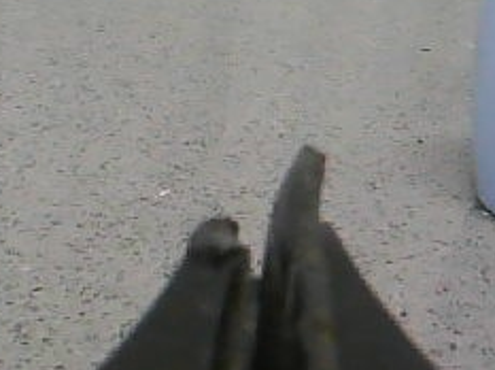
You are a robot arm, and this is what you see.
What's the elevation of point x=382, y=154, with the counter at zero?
Approx. 0.000 metres.
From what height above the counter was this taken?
Approx. 0.170 metres.
